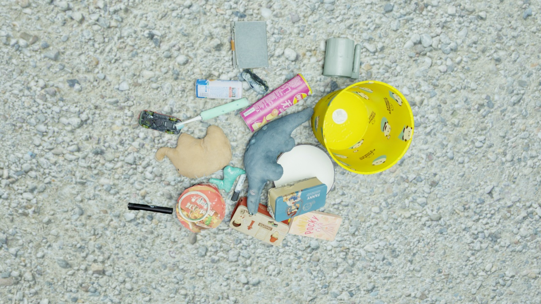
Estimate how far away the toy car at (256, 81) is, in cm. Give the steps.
Edges: (242, 71), (267, 91)
True size ≈ 9.1 cm
Size in pixels = √((267 − 242)² + (91 − 71)²) = 32 px
Focal length ≈ 390 px
Depth = focal length × true size / size in pixels = 390 × 9.1 / 32 = 110.9 cm
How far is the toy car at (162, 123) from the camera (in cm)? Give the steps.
Edges: (138, 118), (181, 128)
True size ≈ 12.5 cm
Size in pixels = √((181 − 138)² + (128 − 118)²) = 44 px
Depth = focal length × true size / size in pixels = 390 × 12.5 / 44 = 110.8 cm
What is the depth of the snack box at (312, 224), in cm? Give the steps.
Edges: (290, 219), (338, 228)
True size ≈ 15.2 cm
Size in pixels = √((338 − 290)² + (228 − 219)²) = 49 px
Depth = focal length × true size / size in pixels = 390 × 15.2 / 49 = 121.0 cm
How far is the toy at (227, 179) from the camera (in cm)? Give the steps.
Edges: (237, 167), (219, 189)
True size ≈ 8.6 cm
Size in pixels = √((237 − 219)² + (189 − 167)²) = 28 px
Depth = focal length × true size / size in pixels = 390 × 8.6 / 28 = 119.8 cm
